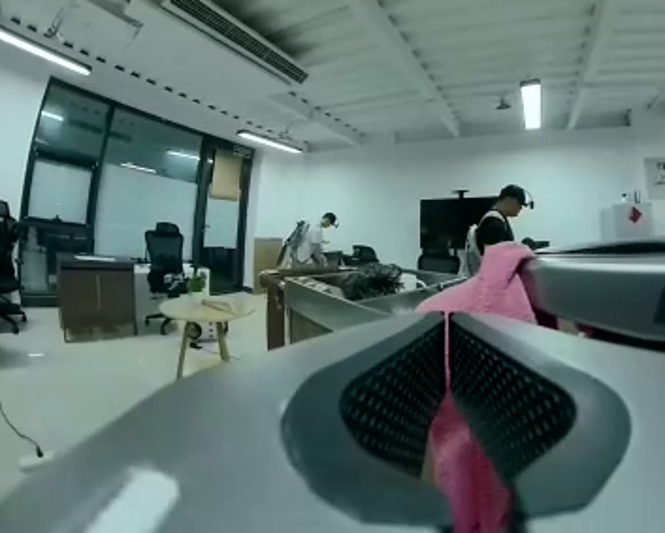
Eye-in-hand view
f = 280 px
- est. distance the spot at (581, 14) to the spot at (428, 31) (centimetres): 140
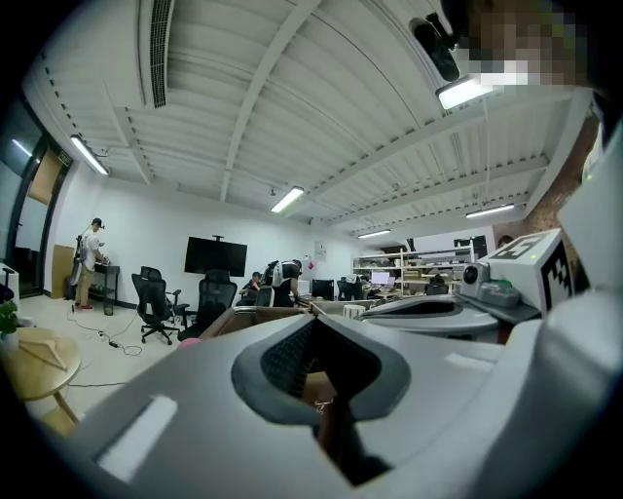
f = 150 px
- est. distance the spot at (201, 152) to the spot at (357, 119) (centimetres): 257
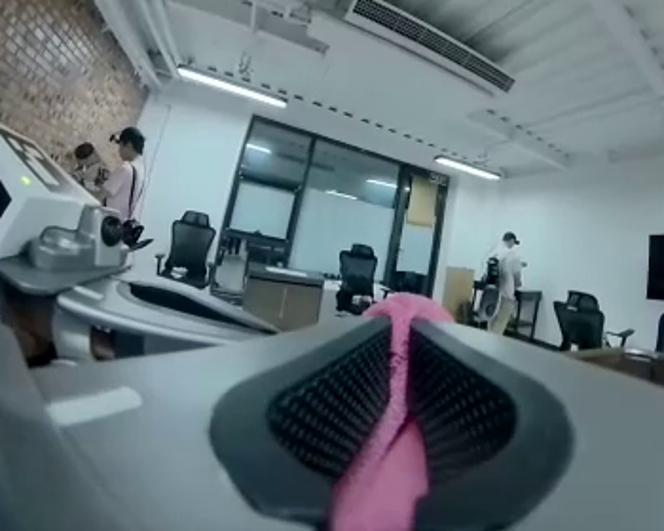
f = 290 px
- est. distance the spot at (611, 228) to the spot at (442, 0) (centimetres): 340
